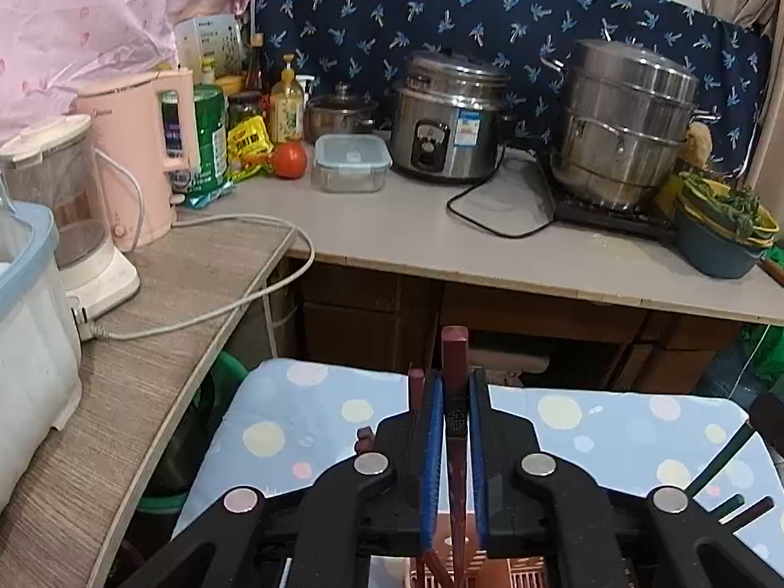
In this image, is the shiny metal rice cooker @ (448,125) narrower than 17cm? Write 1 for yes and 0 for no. 0
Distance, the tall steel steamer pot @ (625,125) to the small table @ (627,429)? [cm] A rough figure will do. 54cm.
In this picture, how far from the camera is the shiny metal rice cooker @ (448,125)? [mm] 808mm.
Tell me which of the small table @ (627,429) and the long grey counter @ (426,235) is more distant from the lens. The long grey counter.
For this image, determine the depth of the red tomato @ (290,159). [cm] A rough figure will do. 80cm.
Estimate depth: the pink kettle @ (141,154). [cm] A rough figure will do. 46cm.
